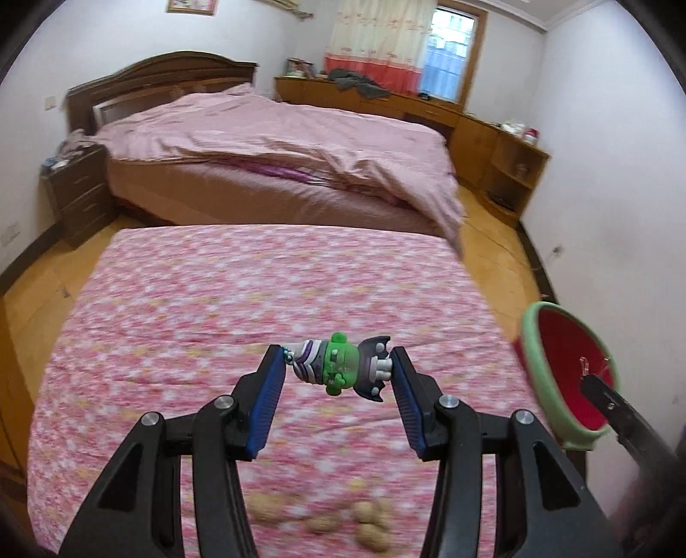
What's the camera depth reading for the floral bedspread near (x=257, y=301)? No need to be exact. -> Estimated at 28 cm.
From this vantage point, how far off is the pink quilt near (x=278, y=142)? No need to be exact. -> Around 83 cm.
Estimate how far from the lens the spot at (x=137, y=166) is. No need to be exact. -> Depth: 91 cm.
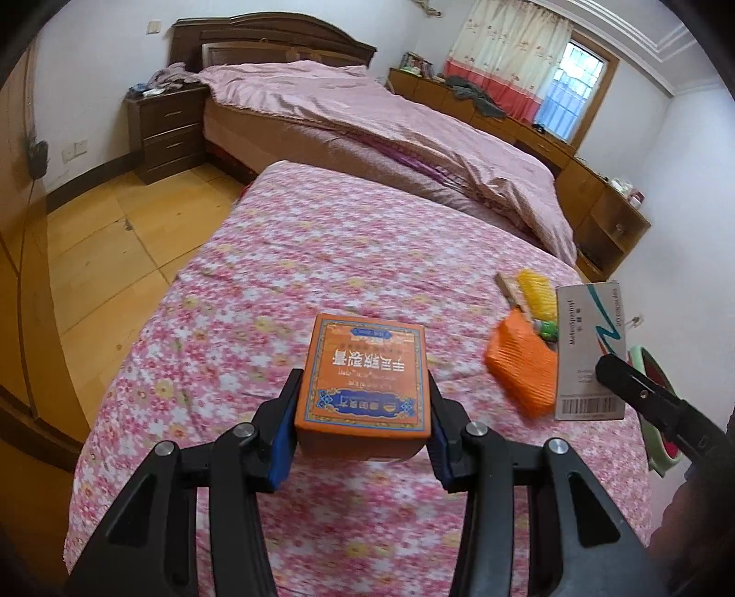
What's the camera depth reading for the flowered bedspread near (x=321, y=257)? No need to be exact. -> Estimated at 26 cm.
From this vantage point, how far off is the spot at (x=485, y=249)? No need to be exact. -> Around 36 cm.
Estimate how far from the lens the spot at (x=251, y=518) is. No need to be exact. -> Depth: 5 cm.
